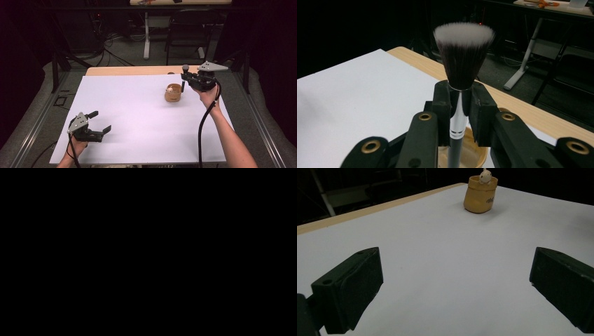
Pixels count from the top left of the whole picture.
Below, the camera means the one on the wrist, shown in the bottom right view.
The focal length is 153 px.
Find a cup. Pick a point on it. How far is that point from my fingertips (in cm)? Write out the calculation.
Where the fingertips would meet: at (459, 254), depth ≈ 11.2 cm
Cup: at (480, 195), depth ≈ 37.4 cm
Ahead = object depth - fingertip depth = 37.4 - 11.2 = 26.2 cm
Right of the fingertips ≈ 7.7 cm
Down from the fingertips ≈ -14.3 cm
Distance = √(ahead² + right² + down²) = √(26.2² + 7.7² + (-14.3)²) = 30.8 cm
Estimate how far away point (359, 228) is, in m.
0.333
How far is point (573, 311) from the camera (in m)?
0.070
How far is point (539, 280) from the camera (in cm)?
9.0
